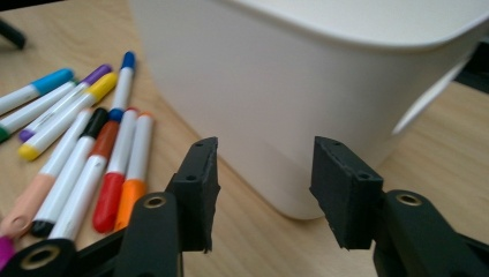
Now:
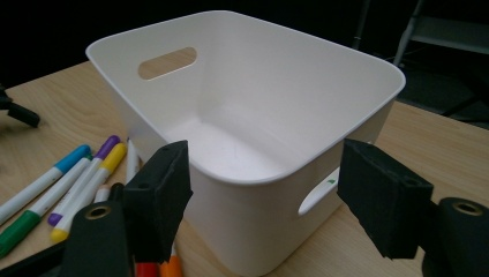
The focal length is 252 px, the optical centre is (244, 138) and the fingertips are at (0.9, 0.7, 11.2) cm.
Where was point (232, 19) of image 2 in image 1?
out of view
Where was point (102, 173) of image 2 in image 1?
[86, 98]
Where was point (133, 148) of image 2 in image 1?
[125, 76]
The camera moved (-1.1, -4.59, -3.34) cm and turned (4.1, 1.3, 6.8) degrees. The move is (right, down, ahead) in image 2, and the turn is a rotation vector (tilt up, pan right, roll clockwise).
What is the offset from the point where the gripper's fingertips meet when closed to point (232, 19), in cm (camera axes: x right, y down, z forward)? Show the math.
Same point in image 1: out of view, so can't triangulate
Depth by eye ≈ 32.2 cm
Right of the camera ≈ -1.5 cm
Down from the camera ≈ -15.4 cm
From the fingertips = (right, down, depth) − fingertips = (-1.5, -15.4, 32.2) − (0.9, 0.7, 11.2) = (-2.4, -16.1, 21.0) cm
Between the fingers? no
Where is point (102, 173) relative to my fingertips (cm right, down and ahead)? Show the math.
Same point in image 1: (86, 98)
Lens distortion: small
Corrected for the turn = (86, 98) rotated by (-4.1, -1.3, -6.8) degrees = (76, 135)
Shift in y = 135 − 173 = -38 px
Pixels from centre = 135 − 138 = -3 px
Depth = (focal length × move down − pixels from centre × move ahead) / shift = (252 × (-4.59) − (-3) × (-3.34)) / (-38) = (-1156.68 − 10.02) / (-38) = -1166.7 / (-38) = 30.7 cm
Right of the camera = (x − centre x) × depth / focal length = (102 − 244) × 30.7 / 252 = -17.3 cm
Down from the camera = (y − centre y) × depth / focal length = (173 − 138) × 30.7 / 252 = 4.3 cm
From the fingertips = (right, down, depth) − fingertips = (-17.3, 4.3, 30.7) − (0.9, 0.7, 11.2) = (-18.2, 3.6, 19.5) cm
Between the fingers? no
